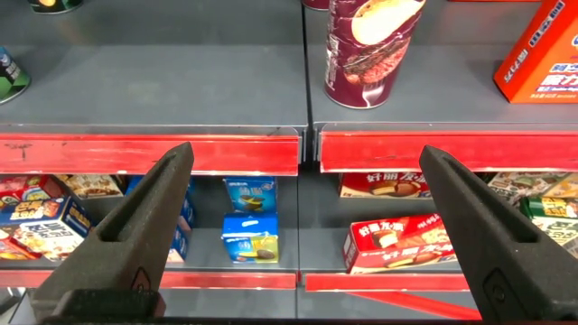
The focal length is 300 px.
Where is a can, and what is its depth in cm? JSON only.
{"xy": [372, 25], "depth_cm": 23.1}
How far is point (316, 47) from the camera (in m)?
0.366
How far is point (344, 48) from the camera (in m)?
0.255
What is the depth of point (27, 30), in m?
0.379
